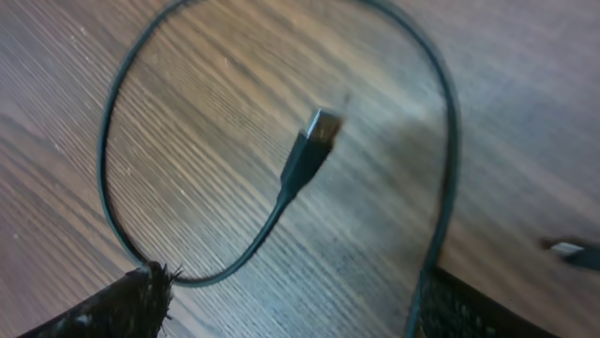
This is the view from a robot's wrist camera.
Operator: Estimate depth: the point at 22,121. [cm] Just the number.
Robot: 22.2
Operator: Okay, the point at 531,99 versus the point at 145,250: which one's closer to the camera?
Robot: point at 531,99
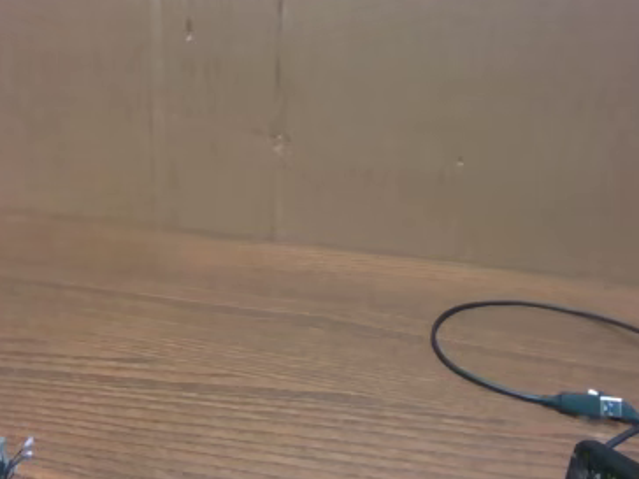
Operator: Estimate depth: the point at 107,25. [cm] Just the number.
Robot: 61.6
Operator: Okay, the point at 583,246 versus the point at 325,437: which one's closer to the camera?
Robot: point at 325,437
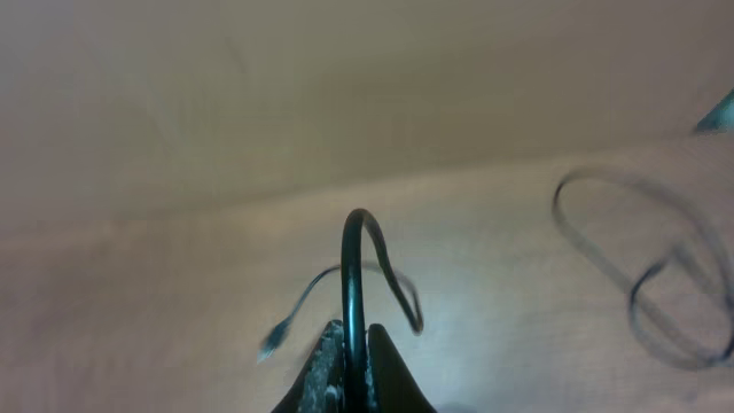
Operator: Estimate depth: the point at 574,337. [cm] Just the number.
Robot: 49.2
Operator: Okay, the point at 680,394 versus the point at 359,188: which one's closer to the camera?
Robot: point at 680,394
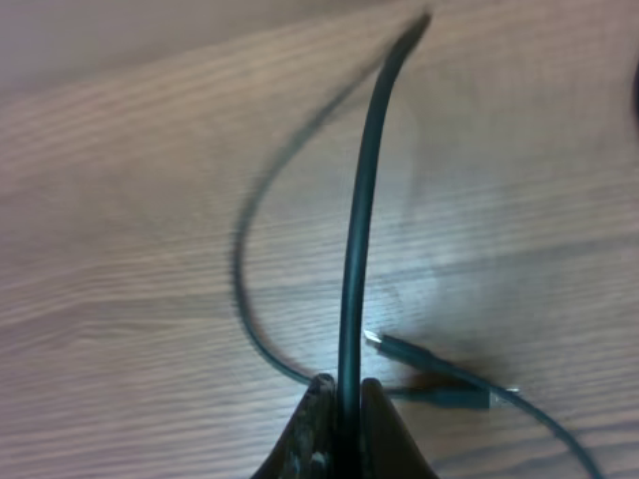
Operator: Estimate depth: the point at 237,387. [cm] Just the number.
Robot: 24.0
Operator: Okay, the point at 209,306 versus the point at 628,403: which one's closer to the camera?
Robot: point at 628,403
